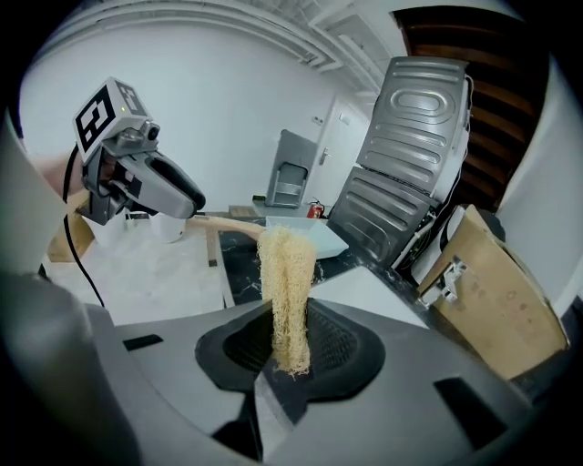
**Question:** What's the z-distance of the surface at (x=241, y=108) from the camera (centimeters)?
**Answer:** 133.1 centimeters

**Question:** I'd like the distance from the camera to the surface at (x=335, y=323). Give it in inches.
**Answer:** 2.6 inches

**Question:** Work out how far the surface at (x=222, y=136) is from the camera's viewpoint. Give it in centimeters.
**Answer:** 142.3 centimeters

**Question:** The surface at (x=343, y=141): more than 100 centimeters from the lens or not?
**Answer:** yes

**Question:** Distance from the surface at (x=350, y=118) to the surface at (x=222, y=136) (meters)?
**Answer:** 2.334 meters

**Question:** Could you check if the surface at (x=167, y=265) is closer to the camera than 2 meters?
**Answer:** yes

